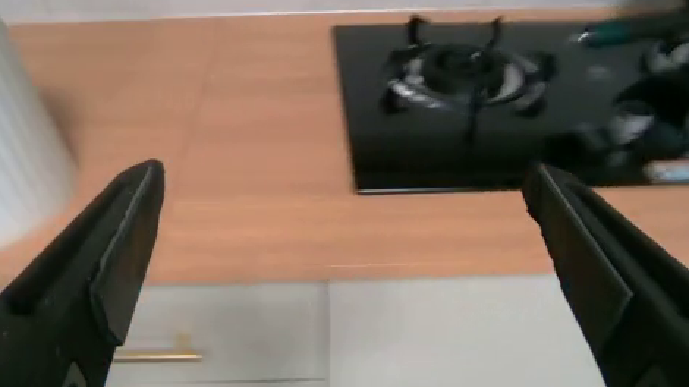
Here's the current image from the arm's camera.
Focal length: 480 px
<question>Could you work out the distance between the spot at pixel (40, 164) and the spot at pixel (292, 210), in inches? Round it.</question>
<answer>10 inches</answer>
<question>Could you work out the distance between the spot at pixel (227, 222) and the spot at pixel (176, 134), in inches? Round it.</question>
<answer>6 inches</answer>
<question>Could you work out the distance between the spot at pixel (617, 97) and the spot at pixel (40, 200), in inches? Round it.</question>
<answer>27 inches</answer>
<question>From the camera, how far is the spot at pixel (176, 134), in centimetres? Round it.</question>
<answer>56 centimetres</answer>
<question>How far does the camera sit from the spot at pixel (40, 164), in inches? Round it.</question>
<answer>18 inches</answer>
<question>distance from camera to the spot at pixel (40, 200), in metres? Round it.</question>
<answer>0.46 metres</answer>
